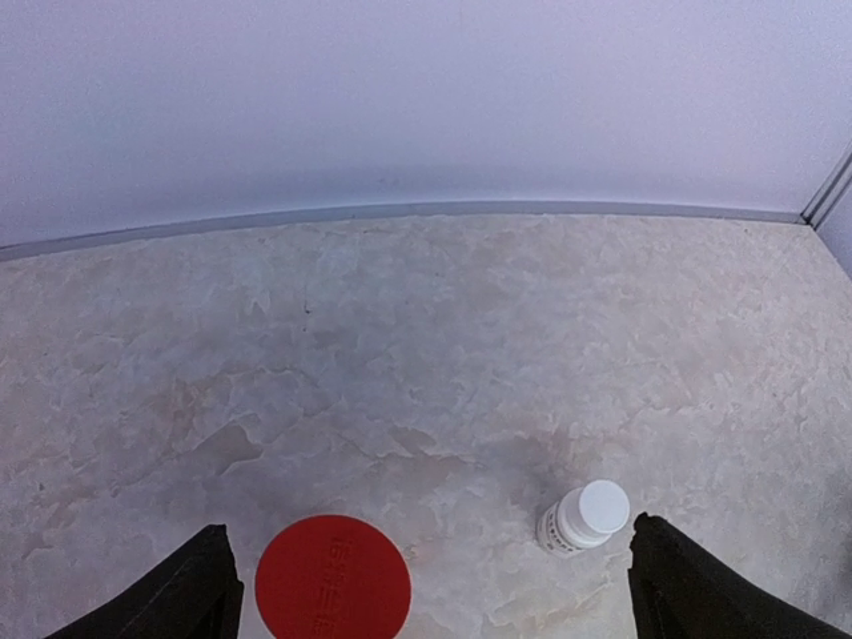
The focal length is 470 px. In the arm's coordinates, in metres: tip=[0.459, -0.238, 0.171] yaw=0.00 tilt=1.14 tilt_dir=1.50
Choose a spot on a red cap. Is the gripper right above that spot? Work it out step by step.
Red cap: at (333, 578)
Where the gripper would land: (408, 581)
Offset right in the image ≈ -0.024 m
Offset up in the image ≈ 0.000 m
Image right, in the arm's axes = (cos(yaw), sin(yaw)) = (cos(0.00), sin(0.00)) = (1.000, 0.000)
Image up, in the arm's axes = (-sin(yaw), cos(yaw)) = (0.000, 1.000)
Move = offset right * image right + offset up * image up = -0.024 * (1.000, 0.000) + 0.000 * (0.000, 1.000) = (-0.024, 0.000) m
Target = tip + move = (0.459, -0.238) + (-0.024, 0.000) = (0.435, -0.238) m
Distance to move = sqrt((-0.024)^2 + 0.000^2) = 0.024 m
Lined up (within 0.02 m)? 0.024 >= 0.02, so no
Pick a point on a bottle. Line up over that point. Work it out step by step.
Bottle: at (593, 511)
Where the gripper would land: (408, 581)
Offset right in the image ≈ 0.094 m
Offset up in the image ≈ 0.036 m
Image right, in the arm's axes = (cos(yaw), sin(yaw)) = (cos(0.00), sin(0.00)) = (1.000, 0.000)
Image up, in the arm's axes = (-sin(yaw), cos(yaw)) = (0.000, 1.000)
Move = offset right * image right + offset up * image up = 0.094 * (1.000, 0.000) + 0.036 * (0.000, 1.000) = (0.094, 0.036) m
Target = tip + move = (0.459, -0.238) + (0.094, 0.036) = (0.553, -0.202) m
Distance to move = sqrt(0.094^2 + 0.036^2) = 0.101 m
Lined up already (within 0.02 m)? 0.101 >= 0.02, so no
